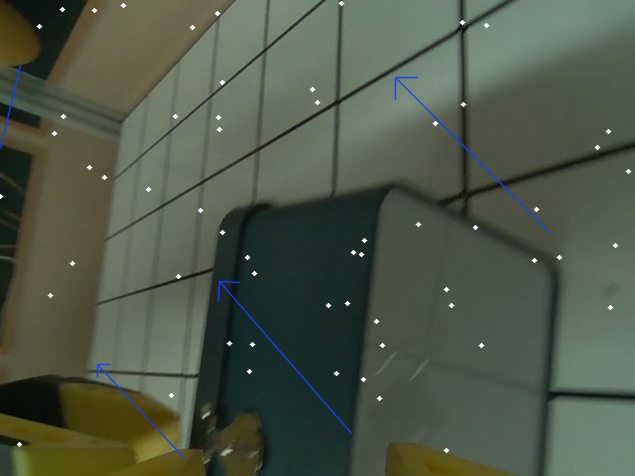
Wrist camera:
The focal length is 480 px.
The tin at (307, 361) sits 2 inches from the gripper's fingertips.
